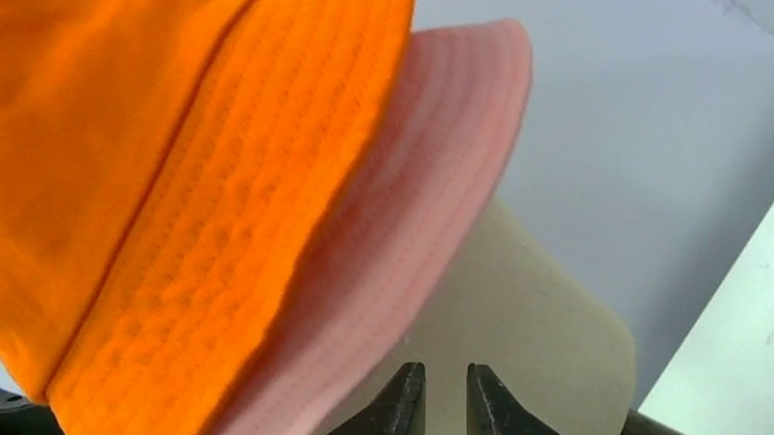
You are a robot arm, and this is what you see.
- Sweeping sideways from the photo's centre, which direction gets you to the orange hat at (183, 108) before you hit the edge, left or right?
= left
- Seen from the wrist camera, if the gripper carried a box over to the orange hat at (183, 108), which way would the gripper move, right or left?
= left
